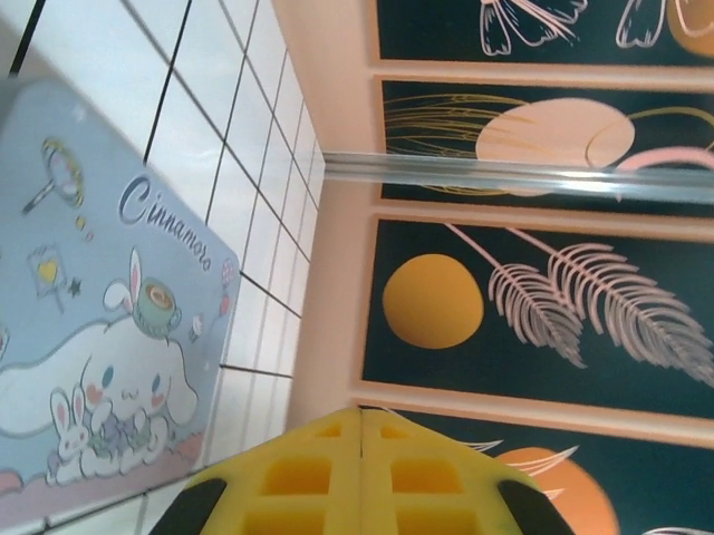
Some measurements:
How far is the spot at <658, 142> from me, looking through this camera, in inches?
28.0
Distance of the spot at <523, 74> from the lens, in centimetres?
60.8
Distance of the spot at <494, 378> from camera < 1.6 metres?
Yes.
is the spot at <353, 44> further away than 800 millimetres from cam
No.
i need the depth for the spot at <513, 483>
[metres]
0.063
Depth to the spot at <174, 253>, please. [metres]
0.203
